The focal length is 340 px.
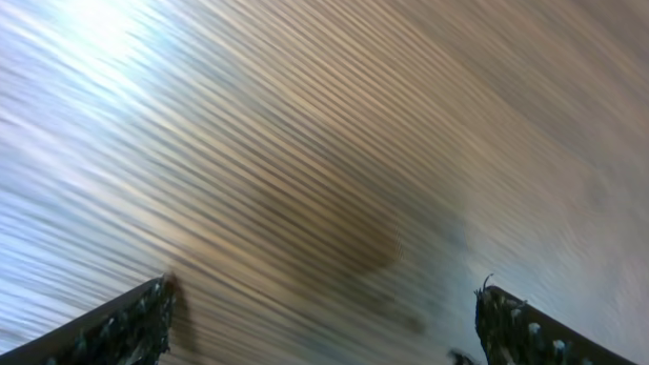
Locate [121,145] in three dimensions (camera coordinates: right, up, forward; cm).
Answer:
(-5.6, 1.0, 9.3)

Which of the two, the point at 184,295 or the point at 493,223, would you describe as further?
the point at 493,223

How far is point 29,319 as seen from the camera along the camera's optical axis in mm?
93

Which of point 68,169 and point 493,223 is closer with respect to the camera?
point 68,169

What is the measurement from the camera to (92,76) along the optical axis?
9.0cm

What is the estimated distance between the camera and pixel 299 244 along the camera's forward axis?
107 millimetres

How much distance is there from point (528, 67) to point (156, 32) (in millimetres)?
120

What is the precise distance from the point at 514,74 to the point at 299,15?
3.01 inches

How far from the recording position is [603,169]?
129 mm

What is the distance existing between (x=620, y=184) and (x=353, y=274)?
11.2 centimetres

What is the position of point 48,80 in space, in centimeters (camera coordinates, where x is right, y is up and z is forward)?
(-7.1, 2.6, 8.8)

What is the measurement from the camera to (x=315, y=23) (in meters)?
0.101

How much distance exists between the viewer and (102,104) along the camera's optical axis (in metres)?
0.091

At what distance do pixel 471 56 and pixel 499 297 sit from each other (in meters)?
0.076

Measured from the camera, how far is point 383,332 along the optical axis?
116 millimetres

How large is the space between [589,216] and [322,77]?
0.116 m

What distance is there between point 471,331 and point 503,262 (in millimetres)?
28

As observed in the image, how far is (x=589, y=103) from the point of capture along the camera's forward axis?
12.5 cm

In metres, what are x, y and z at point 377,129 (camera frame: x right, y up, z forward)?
(0.017, 0.017, 0.108)

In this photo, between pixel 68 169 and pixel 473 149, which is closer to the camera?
pixel 68 169

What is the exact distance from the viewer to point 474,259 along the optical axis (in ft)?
0.397
